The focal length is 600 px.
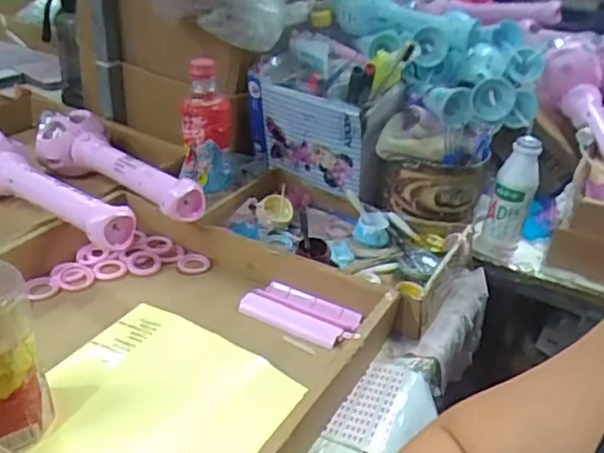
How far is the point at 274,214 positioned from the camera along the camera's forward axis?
0.80m

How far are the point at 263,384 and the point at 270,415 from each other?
2.8 centimetres

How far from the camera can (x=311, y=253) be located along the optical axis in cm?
70.7

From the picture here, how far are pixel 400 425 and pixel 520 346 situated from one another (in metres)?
0.57

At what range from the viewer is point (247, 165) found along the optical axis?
2.845 ft

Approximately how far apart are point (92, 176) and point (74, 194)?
16.5 centimetres

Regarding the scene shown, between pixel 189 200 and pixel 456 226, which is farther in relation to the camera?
pixel 456 226

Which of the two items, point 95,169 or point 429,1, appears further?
point 429,1

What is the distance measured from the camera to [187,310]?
622 mm

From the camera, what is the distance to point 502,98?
0.71m

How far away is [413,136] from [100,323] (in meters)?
0.43

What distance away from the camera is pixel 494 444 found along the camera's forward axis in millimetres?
337

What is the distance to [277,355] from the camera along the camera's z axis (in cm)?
57.5

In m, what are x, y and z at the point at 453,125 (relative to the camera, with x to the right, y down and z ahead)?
(0.190, -0.127, 0.755)

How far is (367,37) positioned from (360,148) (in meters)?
0.18

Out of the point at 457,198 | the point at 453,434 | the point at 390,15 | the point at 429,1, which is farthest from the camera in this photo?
the point at 429,1

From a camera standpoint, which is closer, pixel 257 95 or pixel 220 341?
pixel 220 341

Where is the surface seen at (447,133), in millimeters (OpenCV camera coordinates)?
(180, -115, 748)

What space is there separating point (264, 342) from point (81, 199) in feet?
0.82

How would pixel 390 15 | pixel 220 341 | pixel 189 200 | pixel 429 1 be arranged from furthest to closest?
1. pixel 429 1
2. pixel 390 15
3. pixel 189 200
4. pixel 220 341

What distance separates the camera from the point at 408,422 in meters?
0.53

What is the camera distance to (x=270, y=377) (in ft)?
1.75

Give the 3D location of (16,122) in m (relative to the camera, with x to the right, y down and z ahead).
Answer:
(-0.468, -0.171, 0.990)
